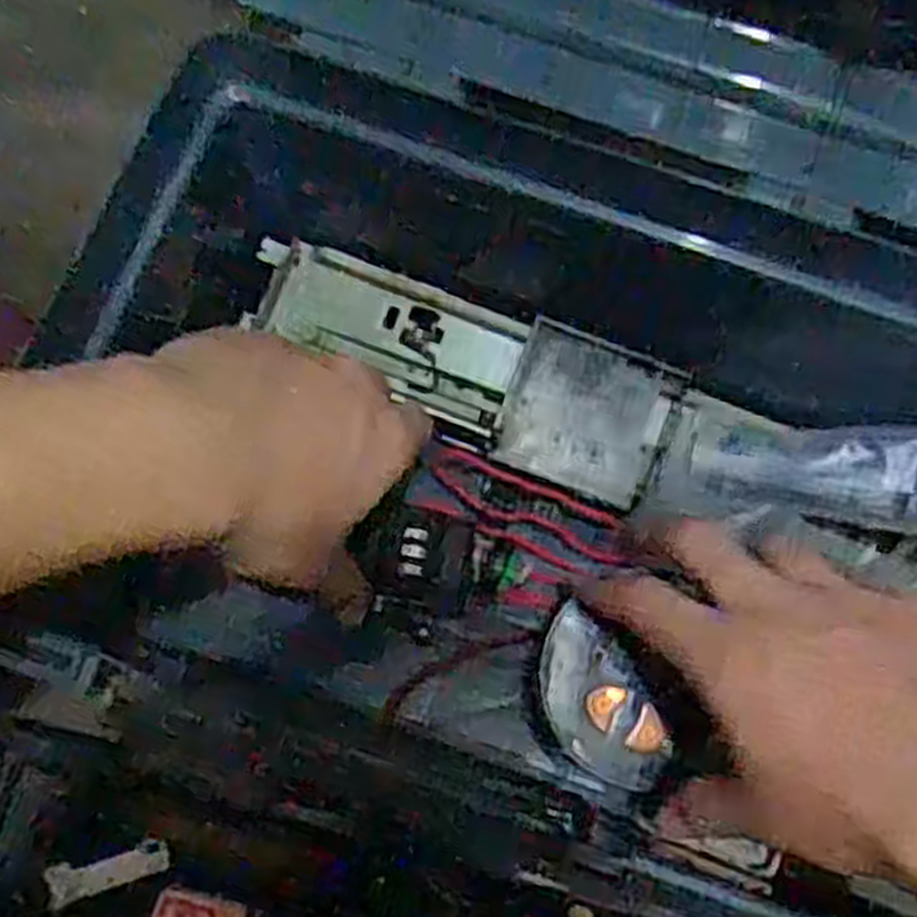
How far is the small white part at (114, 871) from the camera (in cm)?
45.0
